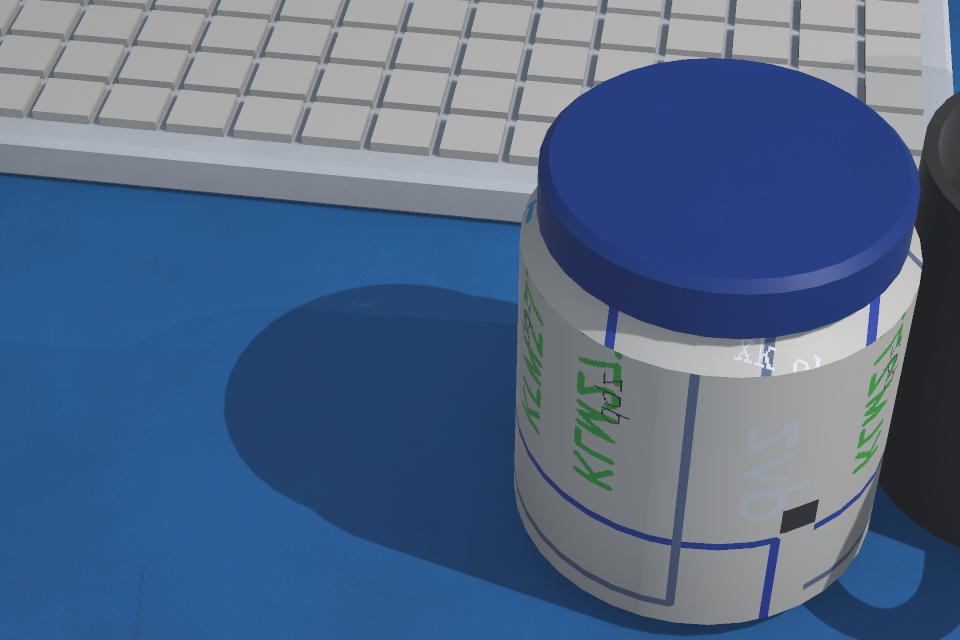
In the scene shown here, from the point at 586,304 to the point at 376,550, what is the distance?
94 mm

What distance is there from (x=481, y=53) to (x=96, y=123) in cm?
11.1

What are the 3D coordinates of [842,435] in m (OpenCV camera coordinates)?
(0.072, 0.023, 0.381)

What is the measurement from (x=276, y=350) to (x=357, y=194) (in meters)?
0.06

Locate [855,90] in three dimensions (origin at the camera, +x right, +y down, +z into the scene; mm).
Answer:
(106, -65, 541)

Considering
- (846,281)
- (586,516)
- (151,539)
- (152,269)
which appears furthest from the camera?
(152,269)

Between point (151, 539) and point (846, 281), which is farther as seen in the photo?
point (151, 539)

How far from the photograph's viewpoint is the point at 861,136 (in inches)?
15.06

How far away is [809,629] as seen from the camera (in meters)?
0.42

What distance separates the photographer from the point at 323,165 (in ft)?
1.69

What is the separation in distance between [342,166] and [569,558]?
0.487 feet

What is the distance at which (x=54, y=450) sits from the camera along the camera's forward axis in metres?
0.46

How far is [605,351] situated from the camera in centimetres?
36.7

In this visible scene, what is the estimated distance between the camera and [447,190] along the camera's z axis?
51.2cm

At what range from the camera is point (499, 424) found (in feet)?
1.51

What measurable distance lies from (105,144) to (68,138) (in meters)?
0.01

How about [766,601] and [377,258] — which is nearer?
[766,601]

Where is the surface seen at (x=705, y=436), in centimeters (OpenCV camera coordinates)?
(4.4, 2.3, 37.1)

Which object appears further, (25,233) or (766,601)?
(25,233)

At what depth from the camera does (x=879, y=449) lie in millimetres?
402

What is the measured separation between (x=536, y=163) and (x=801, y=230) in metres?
0.16

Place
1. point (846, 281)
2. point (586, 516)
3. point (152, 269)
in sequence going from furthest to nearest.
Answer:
1. point (152, 269)
2. point (586, 516)
3. point (846, 281)

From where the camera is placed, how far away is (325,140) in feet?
1.70
